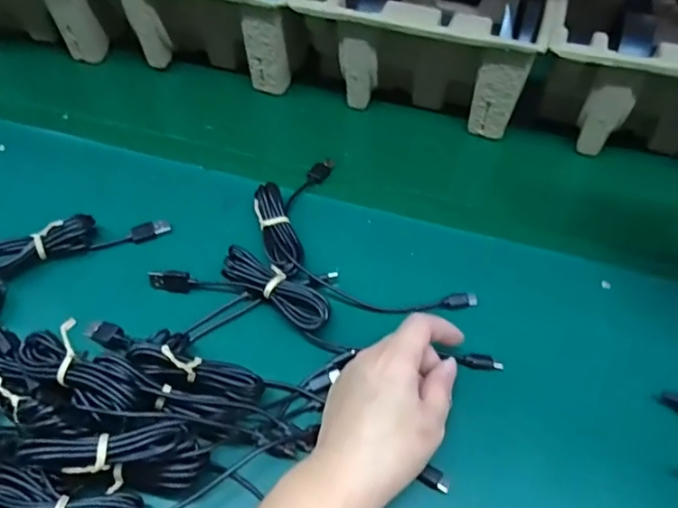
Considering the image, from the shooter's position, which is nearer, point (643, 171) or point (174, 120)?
point (643, 171)

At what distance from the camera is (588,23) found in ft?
1.527

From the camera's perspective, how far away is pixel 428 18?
44.9 centimetres

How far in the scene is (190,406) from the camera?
0.324 meters

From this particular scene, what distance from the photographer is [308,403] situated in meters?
0.350

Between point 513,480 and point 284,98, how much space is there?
1.379 ft

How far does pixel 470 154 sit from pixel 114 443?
39.7cm

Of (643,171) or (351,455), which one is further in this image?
(643,171)

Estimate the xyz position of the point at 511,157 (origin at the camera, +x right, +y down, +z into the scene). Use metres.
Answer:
(0.165, -0.092, 0.511)

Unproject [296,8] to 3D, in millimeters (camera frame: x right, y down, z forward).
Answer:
(-37, -216, 469)

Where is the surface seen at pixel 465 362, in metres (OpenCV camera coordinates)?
(0.086, 0.074, 0.363)

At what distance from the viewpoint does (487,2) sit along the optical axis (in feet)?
1.636

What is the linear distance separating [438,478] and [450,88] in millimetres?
369

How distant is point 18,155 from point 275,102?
9.99 inches

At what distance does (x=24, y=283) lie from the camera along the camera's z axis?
0.410m

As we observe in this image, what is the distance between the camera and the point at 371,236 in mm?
440

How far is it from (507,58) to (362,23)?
5.00 inches

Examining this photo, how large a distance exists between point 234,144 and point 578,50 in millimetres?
350

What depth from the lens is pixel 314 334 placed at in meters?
0.377

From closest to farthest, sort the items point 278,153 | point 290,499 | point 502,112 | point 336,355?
1. point 290,499
2. point 336,355
3. point 502,112
4. point 278,153

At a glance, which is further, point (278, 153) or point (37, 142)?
point (278, 153)

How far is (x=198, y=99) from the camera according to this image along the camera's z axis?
599 mm

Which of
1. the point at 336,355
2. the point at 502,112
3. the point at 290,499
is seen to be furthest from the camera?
the point at 502,112
